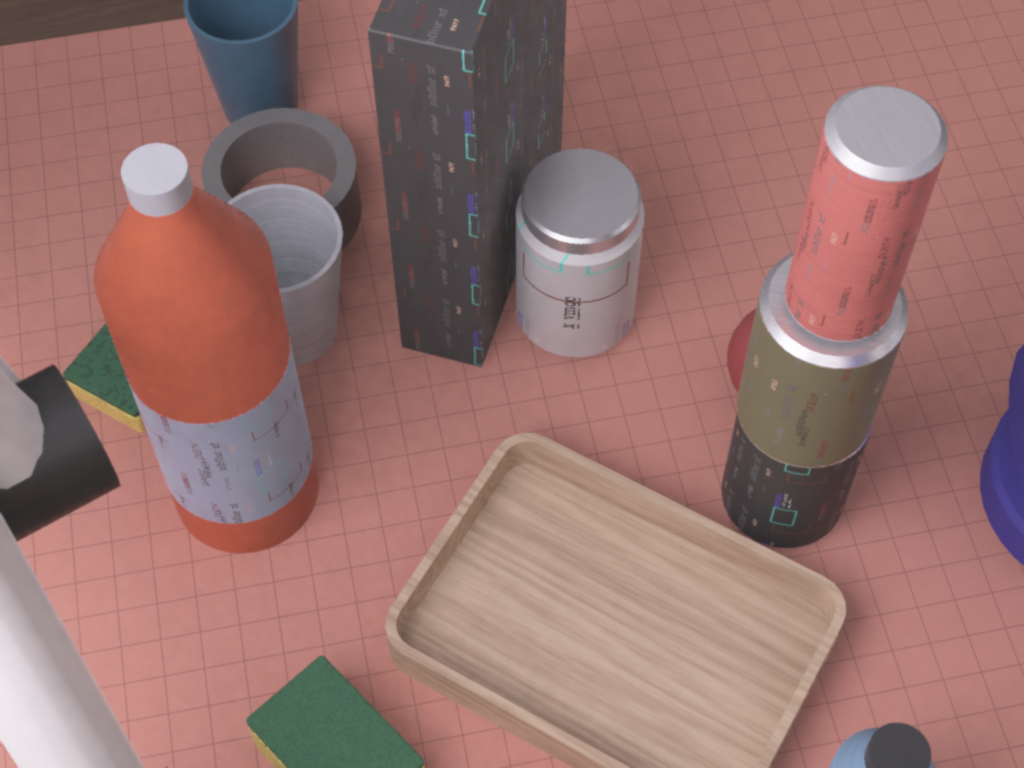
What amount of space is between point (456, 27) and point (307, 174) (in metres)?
0.344

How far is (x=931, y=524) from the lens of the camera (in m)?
1.023

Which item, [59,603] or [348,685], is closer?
[348,685]

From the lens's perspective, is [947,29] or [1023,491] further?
[947,29]

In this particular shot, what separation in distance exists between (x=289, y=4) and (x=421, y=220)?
25.0cm

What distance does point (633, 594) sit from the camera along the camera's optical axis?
99.7cm

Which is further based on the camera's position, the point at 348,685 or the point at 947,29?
the point at 947,29

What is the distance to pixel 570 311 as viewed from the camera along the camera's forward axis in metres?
1.035

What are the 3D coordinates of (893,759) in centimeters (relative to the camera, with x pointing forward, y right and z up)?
(81.3, 18.3, -18.0)

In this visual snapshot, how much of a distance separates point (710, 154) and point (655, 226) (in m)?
0.074

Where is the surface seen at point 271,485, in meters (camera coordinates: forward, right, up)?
(0.959, -0.136, -0.057)

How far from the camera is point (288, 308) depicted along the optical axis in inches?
39.82

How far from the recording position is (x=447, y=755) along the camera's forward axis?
3.115 ft

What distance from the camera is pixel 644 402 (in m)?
1.068

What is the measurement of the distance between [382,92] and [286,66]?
276mm

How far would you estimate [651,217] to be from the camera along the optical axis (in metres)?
1.143

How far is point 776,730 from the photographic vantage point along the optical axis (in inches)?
36.38

